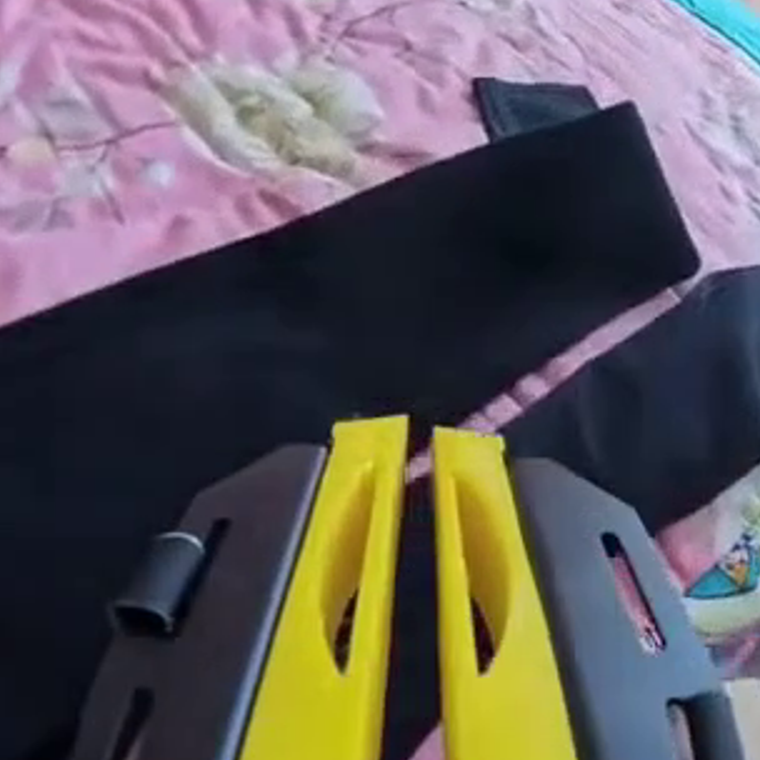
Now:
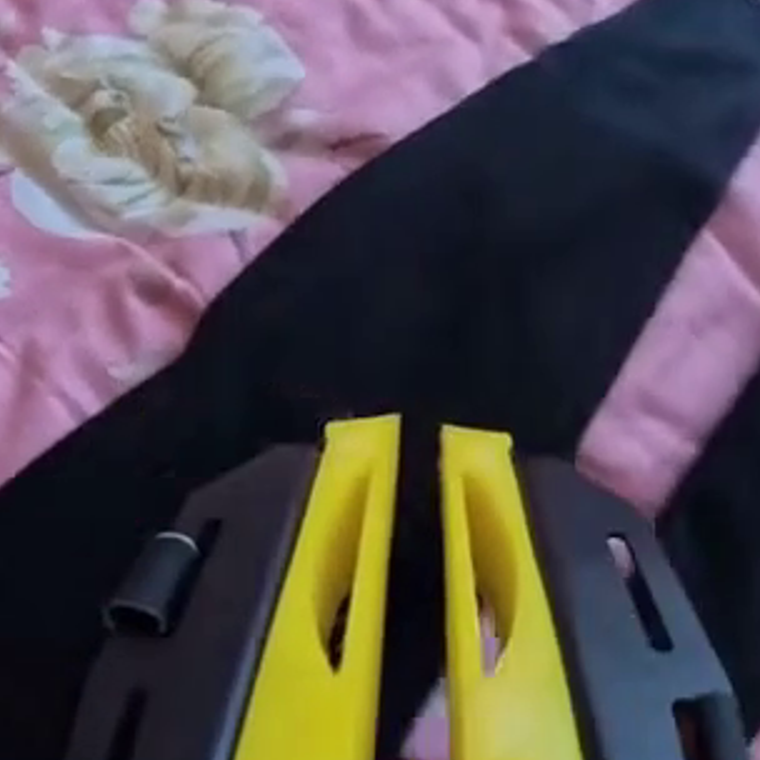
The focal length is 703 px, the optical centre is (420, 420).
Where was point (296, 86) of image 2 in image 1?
[377, 120]
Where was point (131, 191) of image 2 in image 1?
[261, 154]
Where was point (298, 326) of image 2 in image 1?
[360, 229]
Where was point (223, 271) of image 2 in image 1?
[318, 198]
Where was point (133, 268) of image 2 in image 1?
[258, 188]
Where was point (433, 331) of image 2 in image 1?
[442, 253]
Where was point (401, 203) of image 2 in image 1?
[434, 186]
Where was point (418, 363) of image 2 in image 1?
[430, 267]
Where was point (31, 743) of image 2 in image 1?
[128, 400]
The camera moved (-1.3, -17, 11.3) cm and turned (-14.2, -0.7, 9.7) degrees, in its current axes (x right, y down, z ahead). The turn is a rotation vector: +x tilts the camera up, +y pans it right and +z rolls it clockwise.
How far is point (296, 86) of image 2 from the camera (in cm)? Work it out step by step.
Same point in image 1: (377, 120)
Lens distortion: too large to triangulate
Depth by eye ≈ 32.6 cm
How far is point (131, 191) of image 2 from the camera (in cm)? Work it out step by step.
Same point in image 1: (261, 154)
Lens distortion: too large to triangulate
Depth by eye ≈ 29.8 cm
